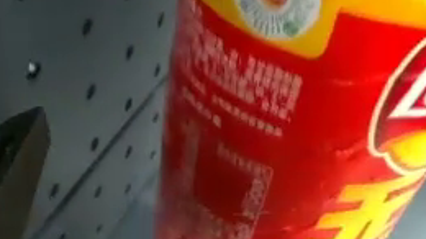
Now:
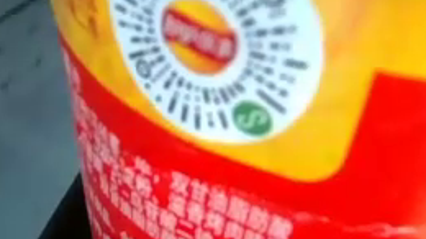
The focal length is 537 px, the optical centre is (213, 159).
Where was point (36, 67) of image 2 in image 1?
hidden
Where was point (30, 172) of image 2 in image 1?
out of view
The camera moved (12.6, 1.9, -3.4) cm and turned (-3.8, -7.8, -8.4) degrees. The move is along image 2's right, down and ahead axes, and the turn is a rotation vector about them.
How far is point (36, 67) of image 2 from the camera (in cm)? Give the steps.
Match in image 1: hidden, so can't triangulate
Estimated depth ≈ 30.5 cm
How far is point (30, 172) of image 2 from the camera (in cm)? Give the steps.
Match in image 1: out of view, so can't triangulate
Estimated depth ≈ 27.1 cm
